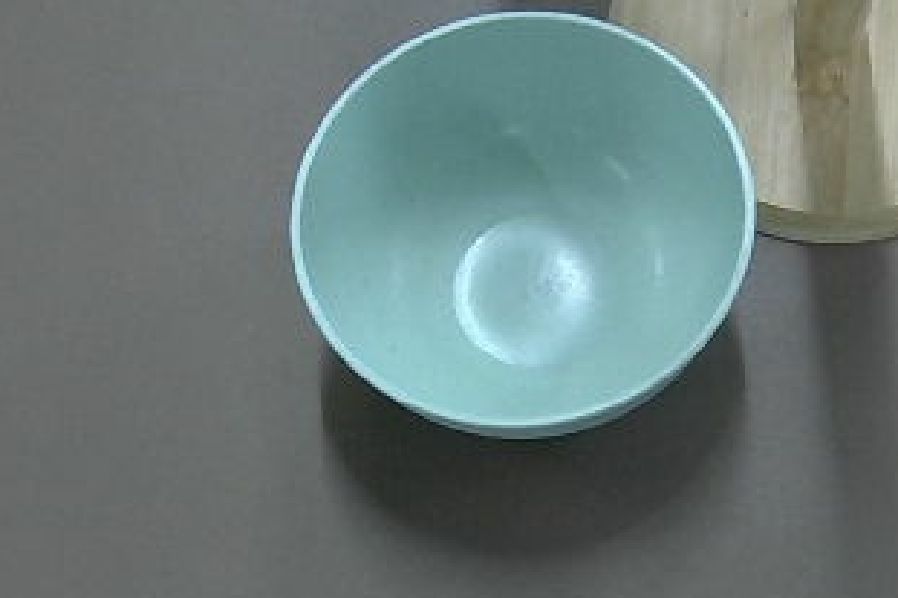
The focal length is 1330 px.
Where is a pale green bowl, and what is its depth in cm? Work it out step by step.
Pixel: (524, 212)
Opposite edges: (365, 379), (679, 65)
Size in pixels = √((679 − 365)² + (379 − 65)²) = 444 px
Real size ≈ 13.3 cm
Depth = focal length × real size / size in pixels = 1330 × 13.3 / 444 = 39.8 cm
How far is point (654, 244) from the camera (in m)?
0.420
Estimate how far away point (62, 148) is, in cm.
46.2
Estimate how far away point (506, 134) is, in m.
0.425
